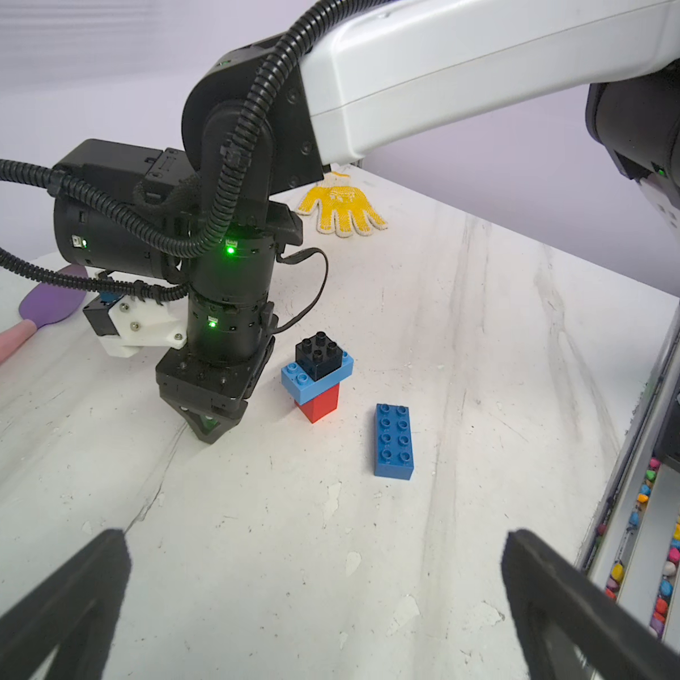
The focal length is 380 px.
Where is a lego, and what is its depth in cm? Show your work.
Position in the image: (392, 416)
Edge pixels: (394, 477), (395, 405)
Size in pixels = sqrt((395 - 394)^2 + (477 - 405)^2) = 72 px
True size: about 6.6 cm
Distance = focal length * true size / size in pixels = 380 * 6.6 / 72 = 34.8 cm
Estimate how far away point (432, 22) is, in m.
0.161
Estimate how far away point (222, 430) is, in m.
0.346
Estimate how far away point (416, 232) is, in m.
0.700
